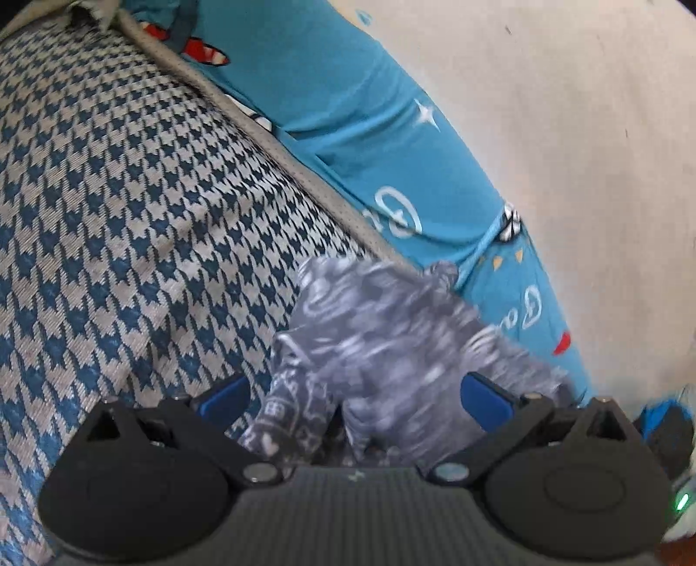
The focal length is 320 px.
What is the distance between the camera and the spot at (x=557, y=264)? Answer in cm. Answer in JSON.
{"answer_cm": 56.0}
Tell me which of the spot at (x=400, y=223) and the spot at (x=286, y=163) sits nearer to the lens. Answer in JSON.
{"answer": "spot at (x=286, y=163)"}
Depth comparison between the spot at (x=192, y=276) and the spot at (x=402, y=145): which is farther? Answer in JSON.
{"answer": "spot at (x=402, y=145)"}
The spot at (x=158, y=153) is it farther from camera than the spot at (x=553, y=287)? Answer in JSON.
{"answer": false}
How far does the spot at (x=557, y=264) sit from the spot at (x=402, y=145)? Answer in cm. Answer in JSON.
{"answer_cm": 42.0}
